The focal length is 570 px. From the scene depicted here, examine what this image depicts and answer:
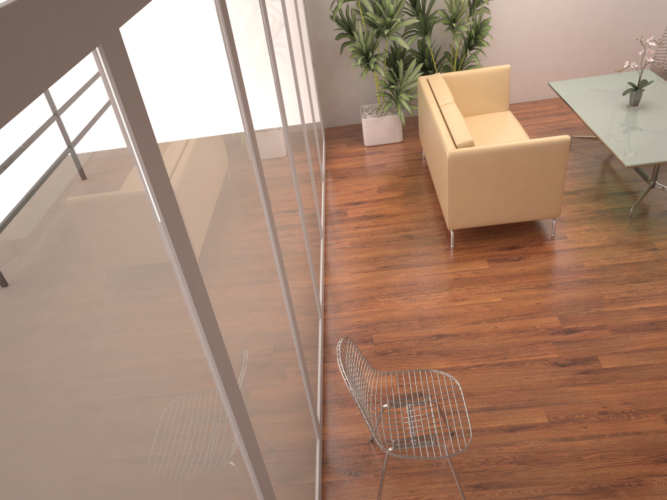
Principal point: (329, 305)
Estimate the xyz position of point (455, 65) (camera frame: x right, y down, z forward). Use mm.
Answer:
(1301, -2475, 5916)

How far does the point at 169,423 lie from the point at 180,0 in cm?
101

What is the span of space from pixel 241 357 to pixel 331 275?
290 centimetres

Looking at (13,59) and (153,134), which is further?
(153,134)

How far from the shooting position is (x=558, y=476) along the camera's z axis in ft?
9.41

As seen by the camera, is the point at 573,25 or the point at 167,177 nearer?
the point at 167,177

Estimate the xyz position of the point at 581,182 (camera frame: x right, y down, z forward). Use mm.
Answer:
(2232, -1089, 5077)

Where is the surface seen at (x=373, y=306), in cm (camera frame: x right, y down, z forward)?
(32, 0, 411)

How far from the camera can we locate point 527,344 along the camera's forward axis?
3.62 m

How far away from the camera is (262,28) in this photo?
264 centimetres

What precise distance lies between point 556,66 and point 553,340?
4205mm

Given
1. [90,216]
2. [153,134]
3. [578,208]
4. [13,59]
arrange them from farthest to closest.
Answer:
1. [578,208]
2. [153,134]
3. [90,216]
4. [13,59]

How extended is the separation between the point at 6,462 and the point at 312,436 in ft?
7.81

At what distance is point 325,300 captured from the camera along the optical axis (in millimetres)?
4242

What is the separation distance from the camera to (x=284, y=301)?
2.47 metres

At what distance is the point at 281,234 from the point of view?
2574 mm

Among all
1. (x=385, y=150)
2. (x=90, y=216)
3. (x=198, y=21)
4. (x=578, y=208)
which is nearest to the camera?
(x=90, y=216)

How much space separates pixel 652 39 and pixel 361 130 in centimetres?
329

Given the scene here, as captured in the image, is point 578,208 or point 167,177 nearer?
point 167,177

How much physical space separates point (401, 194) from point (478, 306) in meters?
1.78

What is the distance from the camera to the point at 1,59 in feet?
2.09

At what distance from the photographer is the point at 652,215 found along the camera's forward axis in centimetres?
453

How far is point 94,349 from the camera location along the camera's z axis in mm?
788
